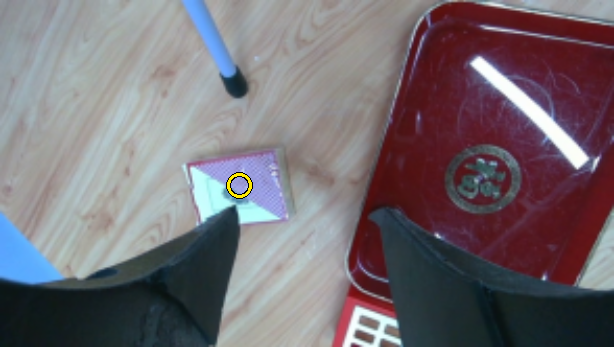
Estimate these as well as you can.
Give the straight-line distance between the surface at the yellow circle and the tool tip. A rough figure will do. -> 6 inches
